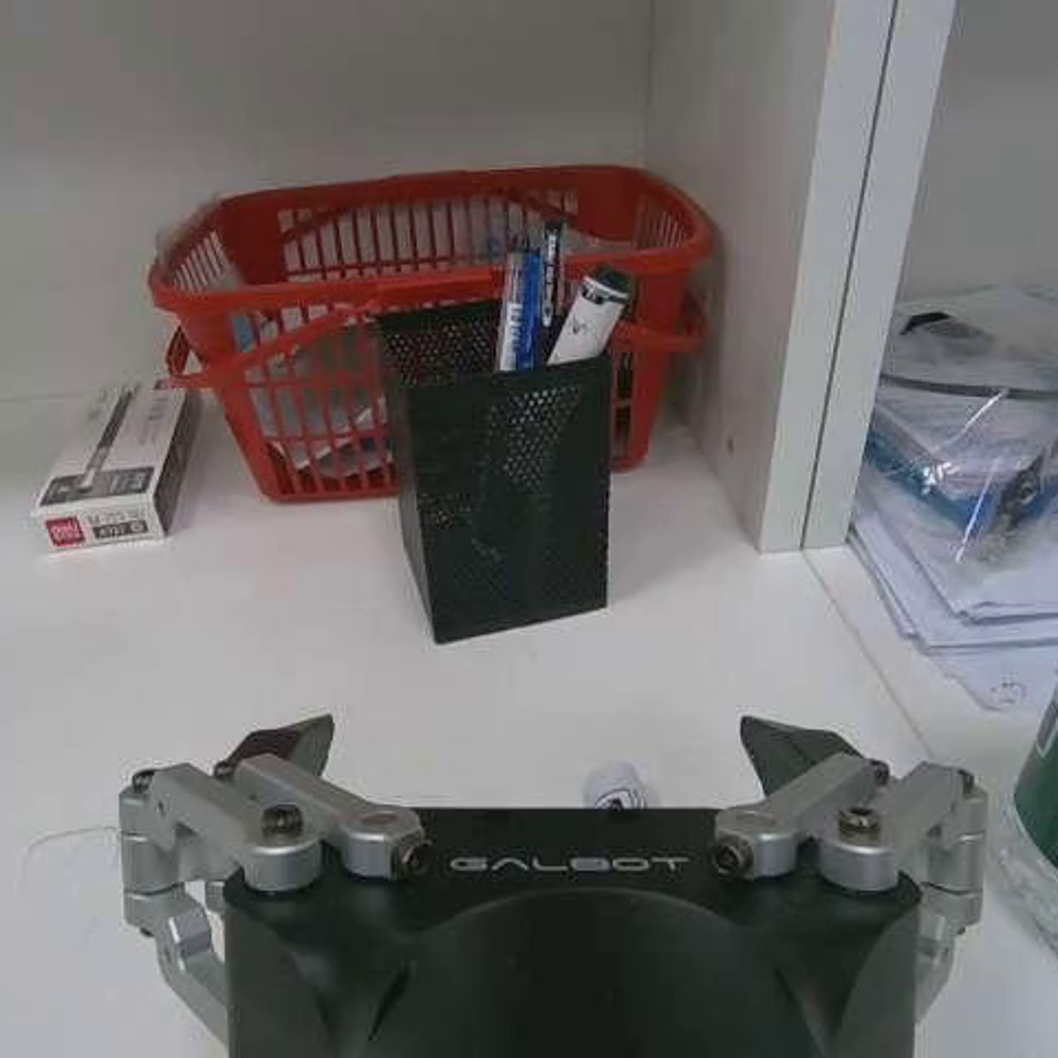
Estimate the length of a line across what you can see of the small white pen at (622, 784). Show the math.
True span: about 1.8 cm
Edge pixels: (585, 784), (644, 784)
Span in the image = 644 - 585 = 59 px
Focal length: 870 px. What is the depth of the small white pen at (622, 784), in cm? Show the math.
Depth = focal length * true span / span in the image = 870 * 1.8 / 59 = 26.5 cm
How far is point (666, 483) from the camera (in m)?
0.43
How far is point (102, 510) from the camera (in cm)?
40.1
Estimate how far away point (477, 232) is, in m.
0.51
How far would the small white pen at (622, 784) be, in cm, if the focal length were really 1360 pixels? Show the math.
Depth = focal length * true span / span in the image = 1360 * 1.8 / 59 = 41.5 cm
